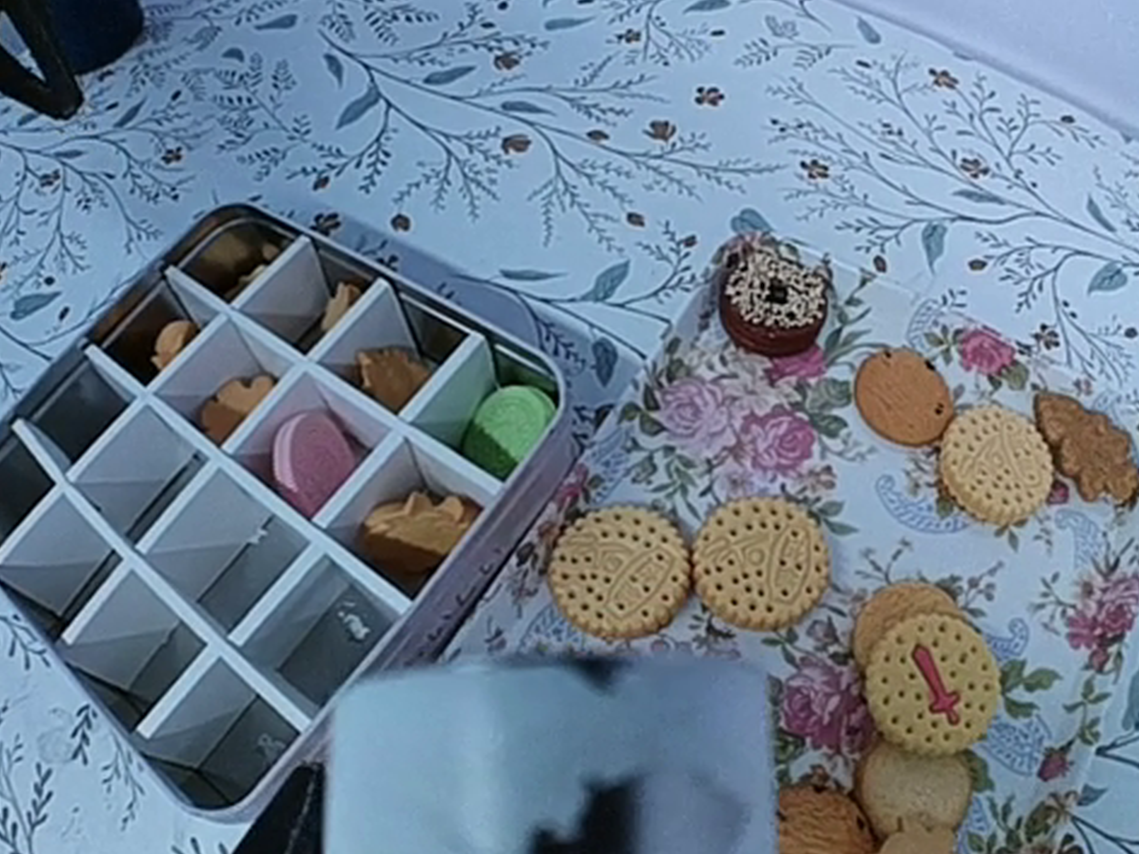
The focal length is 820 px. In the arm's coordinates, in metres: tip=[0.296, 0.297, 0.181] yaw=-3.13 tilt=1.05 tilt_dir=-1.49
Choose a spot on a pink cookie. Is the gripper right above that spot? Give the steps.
Pink cookie: pixel (312, 452)
Spot straight below the gripper: (484, 796)
Gap right in the image ≈ -0.074 m
Gap up in the image ≈ 0.127 m
Image right, in the arm's axes = (cos(yaw), sin(yaw)) = (cos(-3.13), sin(-3.13)) = (-1.000, -0.012)
Image up, in the arm's axes = (-sin(yaw), cos(yaw)) = (0.012, -1.000)
Move = gap right × image right + gap up × image up = -0.074 × (-1.000, -0.012) + 0.127 × (0.012, -1.000) = (0.076, -0.126) m
New position = tip + move = (0.296, 0.297) + (0.076, -0.126) = (0.372, 0.171) m
Length of the move = √(0.076² + (-0.126)²) = 0.147 m
Lined up (within 0.02 m)? 0.147 ≥ 0.02, so no
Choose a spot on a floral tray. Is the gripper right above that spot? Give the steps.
Floral tray: pixel (715, 423)
Spot straight below the gripper: (484, 796)
Gap right in the image ≈ 0.070 m
Gap up in the image ≈ 0.146 m
Image right, in the arm's axes = (cos(yaw), sin(yaw)) = (cos(-3.13), sin(-3.13)) = (-1.000, -0.012)
Image up, in the arm's axes = (-sin(yaw), cos(yaw)) = (0.012, -1.000)
Move = gap right × image right + gap up × image up = 0.070 × (-1.000, -0.012) + 0.146 × (0.012, -1.000) = (-0.068, -0.147) m
New position = tip + move = (0.296, 0.297) + (-0.068, -0.147) = (0.228, 0.150) m
Length of the move = √((-0.068)² + (-0.147)²) = 0.162 m
Lined up (within 0.02 m)? 0.162 ≥ 0.02, so no
